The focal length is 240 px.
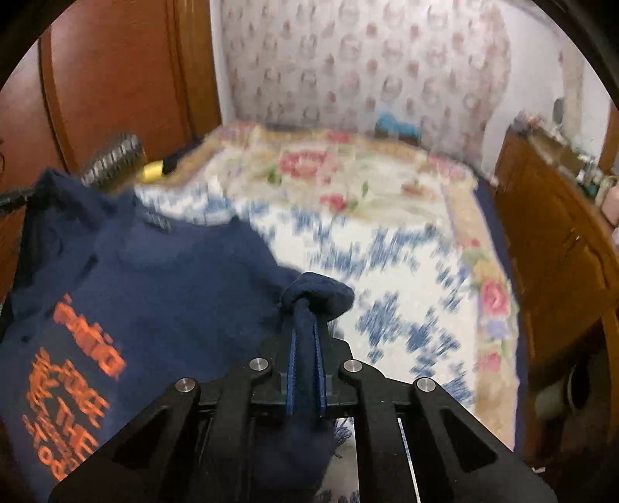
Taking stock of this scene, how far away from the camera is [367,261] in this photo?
21.4 centimetres

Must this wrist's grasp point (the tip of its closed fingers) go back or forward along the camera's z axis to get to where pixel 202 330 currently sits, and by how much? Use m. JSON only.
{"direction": "forward", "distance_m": 0.026}

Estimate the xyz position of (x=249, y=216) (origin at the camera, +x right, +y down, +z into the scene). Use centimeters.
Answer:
(-6.2, -4.6, 26.5)

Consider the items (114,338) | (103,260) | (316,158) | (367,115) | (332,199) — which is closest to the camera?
(114,338)

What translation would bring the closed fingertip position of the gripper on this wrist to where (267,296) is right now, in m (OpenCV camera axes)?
(-0.028, -0.007, 0.043)

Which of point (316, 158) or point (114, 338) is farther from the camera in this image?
point (316, 158)

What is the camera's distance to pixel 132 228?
9.57 inches

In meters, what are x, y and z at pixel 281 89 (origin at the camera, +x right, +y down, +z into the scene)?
(-0.197, -1.445, 1.690)

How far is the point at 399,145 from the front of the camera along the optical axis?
107.8cm

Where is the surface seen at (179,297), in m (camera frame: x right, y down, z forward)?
(-0.099, 0.033, 0.170)

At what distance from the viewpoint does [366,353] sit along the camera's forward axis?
154 millimetres

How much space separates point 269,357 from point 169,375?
9.8 cm

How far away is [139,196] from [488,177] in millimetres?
2176

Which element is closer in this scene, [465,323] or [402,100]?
[465,323]

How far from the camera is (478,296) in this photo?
48.6 centimetres

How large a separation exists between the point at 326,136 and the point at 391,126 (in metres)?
0.717

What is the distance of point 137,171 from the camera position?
1.135 feet

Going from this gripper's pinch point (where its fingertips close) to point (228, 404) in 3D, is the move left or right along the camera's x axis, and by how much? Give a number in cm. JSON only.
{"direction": "left", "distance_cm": 2.4}

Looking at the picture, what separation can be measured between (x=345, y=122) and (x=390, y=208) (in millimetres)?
1379

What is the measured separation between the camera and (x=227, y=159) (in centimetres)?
102.6

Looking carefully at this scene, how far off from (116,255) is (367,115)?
1.946m

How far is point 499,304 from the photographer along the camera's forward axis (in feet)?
1.520

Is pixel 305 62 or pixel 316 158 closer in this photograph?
pixel 316 158

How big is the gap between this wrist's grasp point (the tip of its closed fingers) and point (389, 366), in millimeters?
73

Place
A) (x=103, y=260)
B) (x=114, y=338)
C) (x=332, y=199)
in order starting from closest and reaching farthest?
(x=114, y=338) < (x=103, y=260) < (x=332, y=199)

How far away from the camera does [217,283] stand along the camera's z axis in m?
0.181

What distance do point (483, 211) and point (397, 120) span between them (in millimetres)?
1189
